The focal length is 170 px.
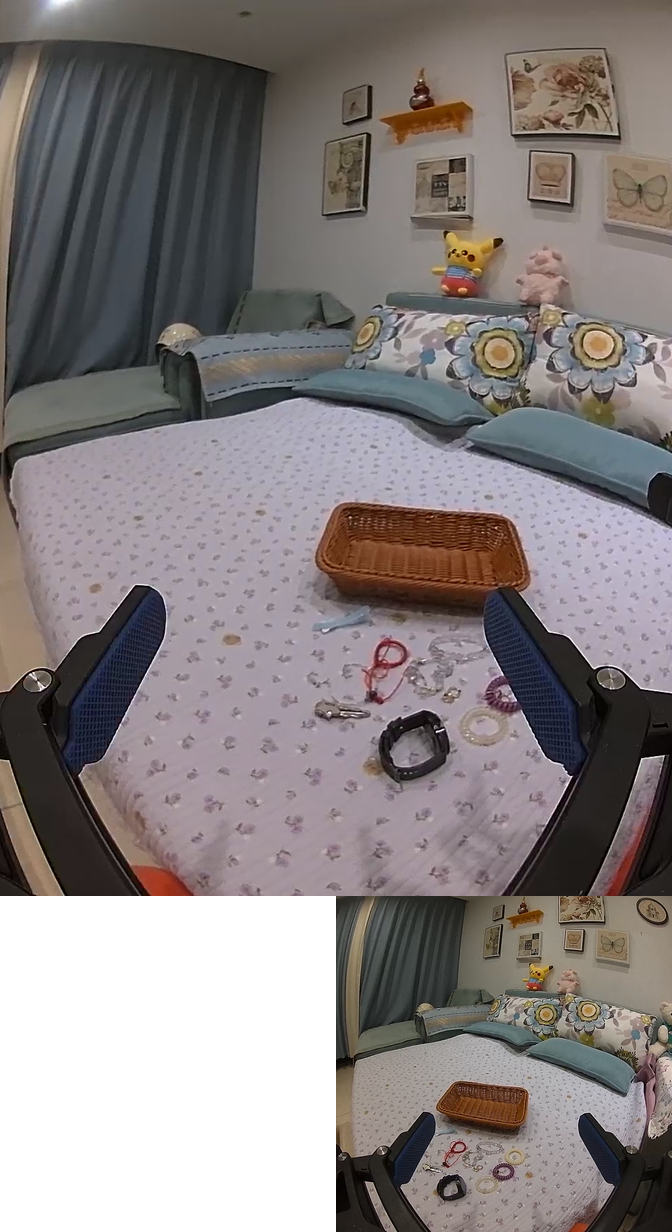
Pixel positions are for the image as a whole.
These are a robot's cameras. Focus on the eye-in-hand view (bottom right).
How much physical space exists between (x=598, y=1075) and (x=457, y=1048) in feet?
3.02

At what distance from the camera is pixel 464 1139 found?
1.534 ft

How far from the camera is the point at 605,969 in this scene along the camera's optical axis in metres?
1.01

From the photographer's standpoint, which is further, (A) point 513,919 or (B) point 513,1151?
(A) point 513,919

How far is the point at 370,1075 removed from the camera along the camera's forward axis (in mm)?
724

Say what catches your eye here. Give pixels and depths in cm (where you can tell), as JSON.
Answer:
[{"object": "bed", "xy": [564, 1129], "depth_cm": 50.9}, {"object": "clip", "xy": [431, 1168], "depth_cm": 34.9}, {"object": "black watch", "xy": [451, 1183], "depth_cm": 31.9}, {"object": "wicker basket", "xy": [522, 1102], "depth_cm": 58.2}, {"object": "red cord", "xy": [453, 1150]}]

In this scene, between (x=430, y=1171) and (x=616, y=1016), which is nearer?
(x=430, y=1171)

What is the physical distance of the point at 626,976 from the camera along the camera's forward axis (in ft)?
2.99

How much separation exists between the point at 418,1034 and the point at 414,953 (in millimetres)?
1378

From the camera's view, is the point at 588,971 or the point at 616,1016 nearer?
the point at 616,1016

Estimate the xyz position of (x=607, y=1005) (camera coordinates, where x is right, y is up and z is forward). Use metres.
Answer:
(0.689, 0.395, 0.938)

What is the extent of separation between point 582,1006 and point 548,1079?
59.7 centimetres

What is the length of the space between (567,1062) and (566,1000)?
1.756 ft

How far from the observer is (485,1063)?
98.7cm

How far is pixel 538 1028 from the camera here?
1.22 m

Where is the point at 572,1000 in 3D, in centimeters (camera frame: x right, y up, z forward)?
(49.0, 45.6, 109.1)

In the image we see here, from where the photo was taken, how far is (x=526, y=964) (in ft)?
5.03

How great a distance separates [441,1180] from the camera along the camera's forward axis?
0.32 m
